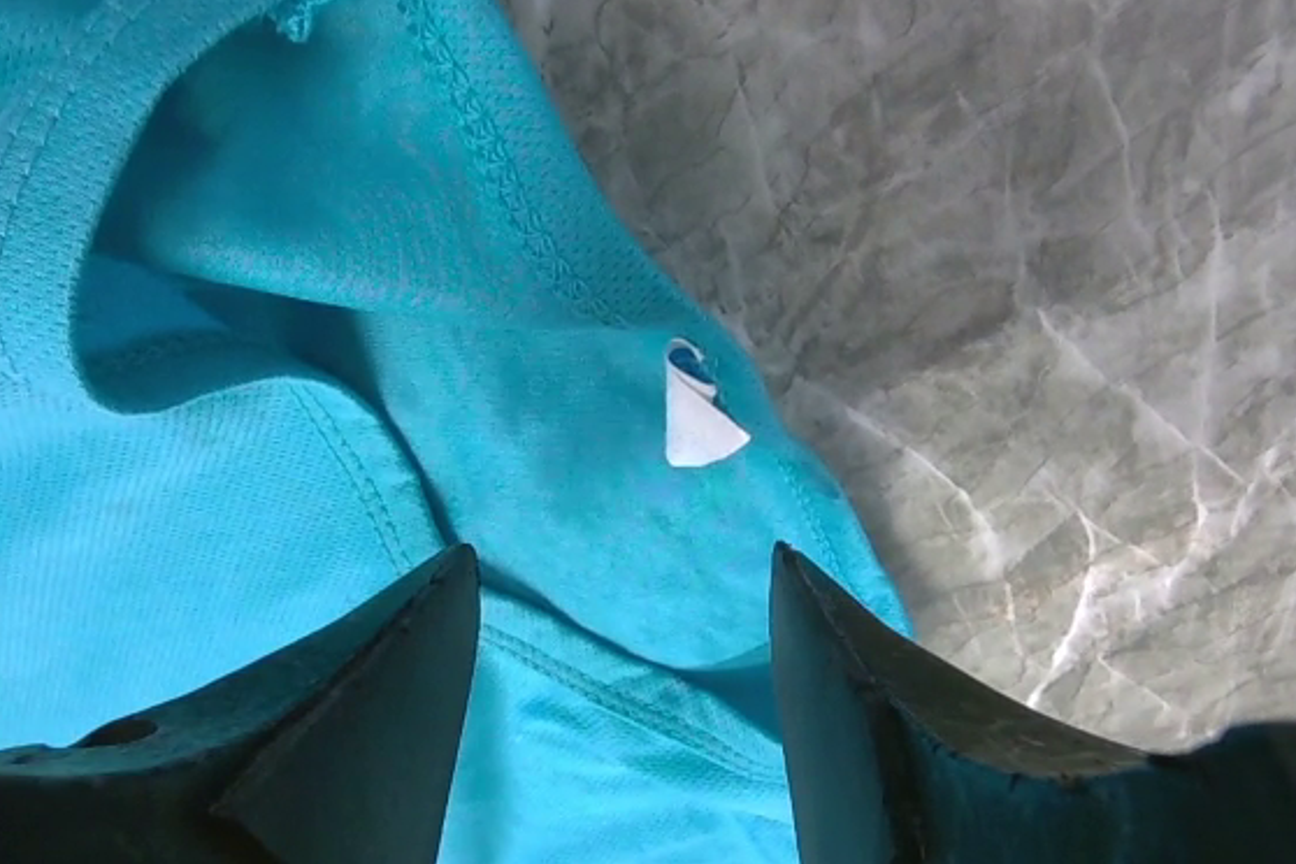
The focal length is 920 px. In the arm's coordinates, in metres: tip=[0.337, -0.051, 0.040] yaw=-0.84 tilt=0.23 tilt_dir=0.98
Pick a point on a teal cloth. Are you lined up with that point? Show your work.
Teal cloth: at (245, 268)
Where the gripper would land: (635, 455)
Offset right in the image ~ -0.048 m
Offset up in the image ~ 0.053 m
Image right, in the arm's axes = (cos(yaw), sin(yaw)) = (cos(-0.84), sin(-0.84)) = (0.667, -0.745)
Image up, in the arm's axes = (-sin(yaw), cos(yaw)) = (0.745, 0.667)
Move = offset right * image right + offset up * image up = -0.048 * (0.667, -0.745) + 0.053 * (0.745, 0.667) = (0.007, 0.071) m
Target = tip + move = (0.337, -0.051) + (0.007, 0.071) = (0.344, 0.020) m
Length of the move = sqrt(0.007**2 + 0.071**2) = 0.071 m
Lined up (within 0.02 m)? 0.071 >= 0.02, so no
